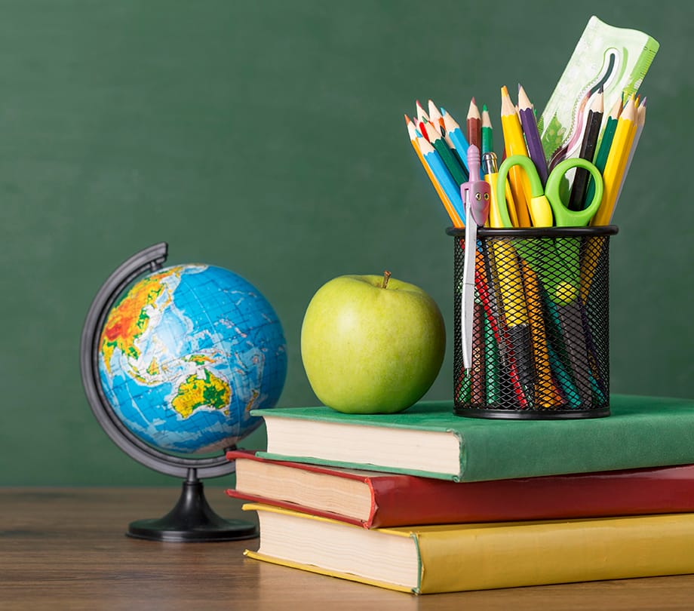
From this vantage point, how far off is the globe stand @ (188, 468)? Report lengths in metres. 1.019 m
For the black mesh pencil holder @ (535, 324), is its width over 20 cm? no
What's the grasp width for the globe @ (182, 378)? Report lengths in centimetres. 11.7 cm
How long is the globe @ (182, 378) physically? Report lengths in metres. 0.174 m
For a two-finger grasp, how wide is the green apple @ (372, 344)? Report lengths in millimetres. 76 mm
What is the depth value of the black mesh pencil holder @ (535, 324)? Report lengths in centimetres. 88.3 cm
